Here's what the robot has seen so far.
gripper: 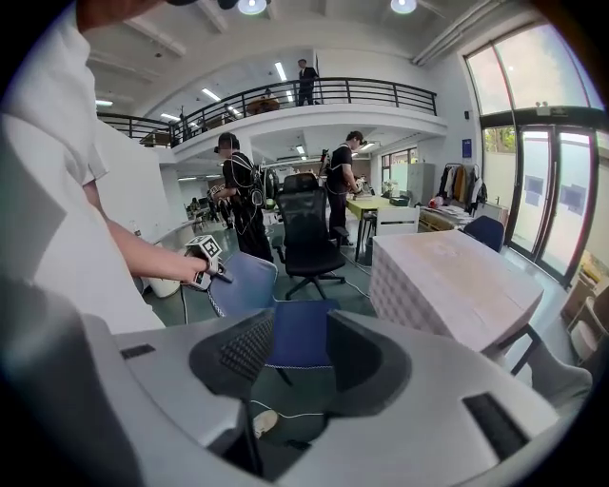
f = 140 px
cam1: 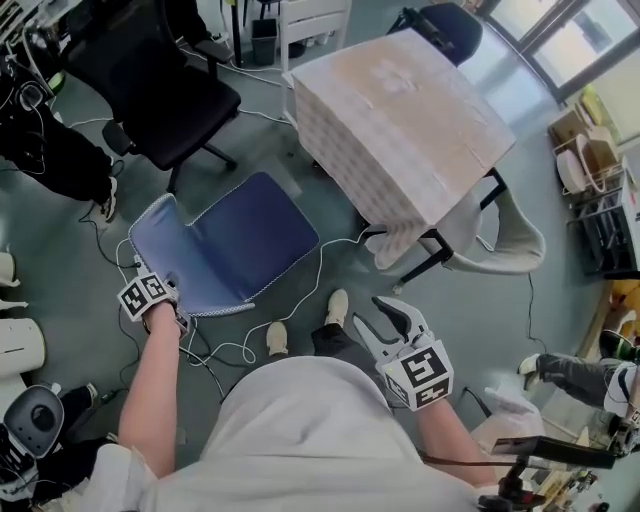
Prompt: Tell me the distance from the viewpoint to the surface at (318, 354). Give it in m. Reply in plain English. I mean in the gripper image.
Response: 0.52 m or so.

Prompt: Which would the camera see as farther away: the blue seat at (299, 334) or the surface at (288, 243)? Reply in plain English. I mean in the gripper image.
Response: Looks like the surface at (288, 243).

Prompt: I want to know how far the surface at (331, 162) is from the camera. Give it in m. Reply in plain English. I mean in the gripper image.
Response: Estimated at 1.79 m.

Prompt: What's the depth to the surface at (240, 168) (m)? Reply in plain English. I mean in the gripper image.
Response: About 1.21 m.

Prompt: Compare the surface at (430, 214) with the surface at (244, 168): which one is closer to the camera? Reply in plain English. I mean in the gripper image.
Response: The surface at (244, 168) is closer.

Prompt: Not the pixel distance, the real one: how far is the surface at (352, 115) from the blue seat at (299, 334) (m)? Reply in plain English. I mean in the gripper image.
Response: Around 4.05 m.

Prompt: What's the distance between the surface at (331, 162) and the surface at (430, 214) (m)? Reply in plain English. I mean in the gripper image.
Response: It's about 2.59 m.

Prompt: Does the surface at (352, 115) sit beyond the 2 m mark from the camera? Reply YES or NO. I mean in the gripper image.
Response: YES

